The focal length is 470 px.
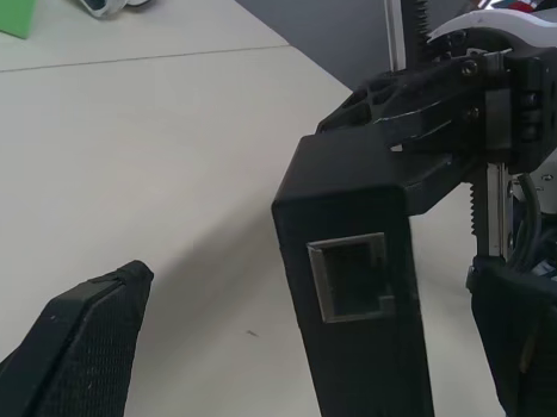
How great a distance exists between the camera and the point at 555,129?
15.7 cm

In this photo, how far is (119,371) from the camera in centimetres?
8.2

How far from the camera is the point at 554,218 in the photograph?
11.41 inches

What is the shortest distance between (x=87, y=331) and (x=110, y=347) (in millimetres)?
10

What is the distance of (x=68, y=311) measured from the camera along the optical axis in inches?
2.79

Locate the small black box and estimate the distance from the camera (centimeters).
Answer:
(358, 322), 8.5 centimeters

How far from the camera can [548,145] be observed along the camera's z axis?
0.495 feet

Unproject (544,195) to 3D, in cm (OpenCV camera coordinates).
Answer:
(16.0, -0.7, 28.6)

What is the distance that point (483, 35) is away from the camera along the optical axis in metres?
0.170

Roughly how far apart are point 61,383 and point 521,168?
0.472 feet

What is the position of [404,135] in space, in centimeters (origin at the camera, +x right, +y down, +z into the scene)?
(2.9, -1.7, 11.0)

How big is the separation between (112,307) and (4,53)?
304mm

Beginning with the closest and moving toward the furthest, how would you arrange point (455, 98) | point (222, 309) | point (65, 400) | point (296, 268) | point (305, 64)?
1. point (65, 400)
2. point (296, 268)
3. point (455, 98)
4. point (222, 309)
5. point (305, 64)

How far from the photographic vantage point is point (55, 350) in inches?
2.47

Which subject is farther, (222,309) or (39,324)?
(222,309)

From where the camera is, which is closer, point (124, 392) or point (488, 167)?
point (124, 392)

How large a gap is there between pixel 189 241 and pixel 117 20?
273 millimetres

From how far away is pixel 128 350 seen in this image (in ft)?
0.284
